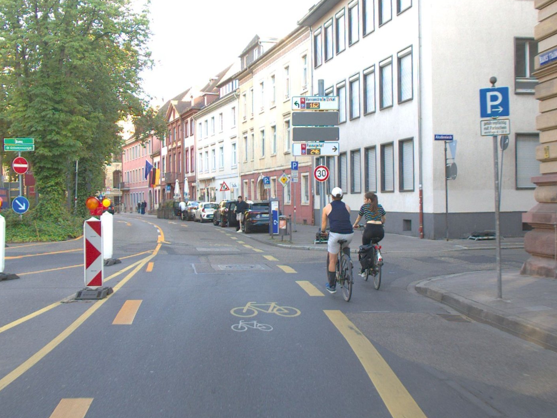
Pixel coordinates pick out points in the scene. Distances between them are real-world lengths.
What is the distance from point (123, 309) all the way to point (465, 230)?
57.4 feet

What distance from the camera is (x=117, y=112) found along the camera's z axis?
36.7 metres

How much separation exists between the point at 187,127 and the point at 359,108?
147ft

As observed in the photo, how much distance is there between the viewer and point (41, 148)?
2445cm

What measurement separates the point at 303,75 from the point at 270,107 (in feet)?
21.1

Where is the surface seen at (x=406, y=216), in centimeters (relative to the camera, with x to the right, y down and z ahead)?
(523, 28, 2615)

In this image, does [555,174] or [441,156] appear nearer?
[555,174]

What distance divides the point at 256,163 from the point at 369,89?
2070 centimetres

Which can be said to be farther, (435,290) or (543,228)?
(543,228)

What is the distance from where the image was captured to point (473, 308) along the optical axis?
30.3 ft

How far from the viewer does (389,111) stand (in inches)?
1080

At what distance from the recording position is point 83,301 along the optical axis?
9.90 meters

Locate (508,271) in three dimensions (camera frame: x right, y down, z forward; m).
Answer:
(4.84, 1.25, 13.63)

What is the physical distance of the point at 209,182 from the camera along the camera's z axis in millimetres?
64189

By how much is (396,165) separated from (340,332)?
20.0 meters

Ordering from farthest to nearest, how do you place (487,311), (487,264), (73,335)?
(487,264) → (487,311) → (73,335)

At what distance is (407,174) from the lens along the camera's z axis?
2638 centimetres

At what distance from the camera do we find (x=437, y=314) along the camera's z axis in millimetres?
9072

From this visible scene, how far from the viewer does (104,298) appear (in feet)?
33.2

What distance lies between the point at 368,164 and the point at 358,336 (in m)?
23.1

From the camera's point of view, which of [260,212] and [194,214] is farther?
[194,214]

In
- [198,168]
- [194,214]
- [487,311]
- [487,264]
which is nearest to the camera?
[487,311]

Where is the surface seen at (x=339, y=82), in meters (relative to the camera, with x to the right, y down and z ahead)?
(3.19, -6.26, 33.20)
